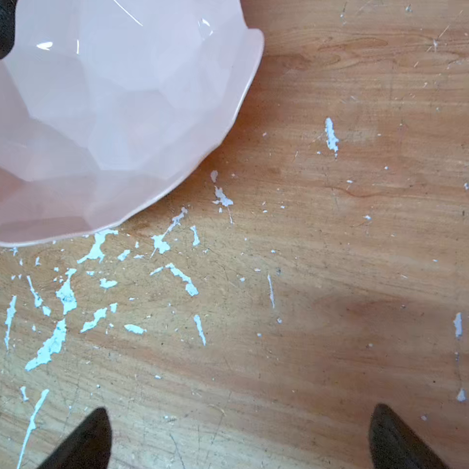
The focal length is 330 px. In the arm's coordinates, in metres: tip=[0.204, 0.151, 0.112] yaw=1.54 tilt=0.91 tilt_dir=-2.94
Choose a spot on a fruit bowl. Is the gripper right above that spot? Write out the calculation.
Fruit bowl: at (94, 117)
Spot straight below the gripper: (290, 403)
Error right in the picture ≈ -0.162 m
Error up in the picture ≈ 0.220 m
Picture right, in the arm's axes = (cos(yaw), sin(yaw)) = (cos(1.54), sin(1.54)) = (0.031, 1.000)
Picture up, in the arm's axes = (-sin(yaw), cos(yaw)) = (-1.000, 0.031)
Move = error right × picture right + error up × picture up = -0.162 × (0.031, 1.000) + 0.220 × (-1.000, 0.031) = (-0.225, -0.155) m
Goal = tip + move = (0.204, 0.151) + (-0.225, -0.155) = (-0.021, -0.004) m
Distance to move = √((-0.225)² + (-0.155)²) = 0.273 m
Lined up (within 0.02 m)? 0.273 ≥ 0.02, so no
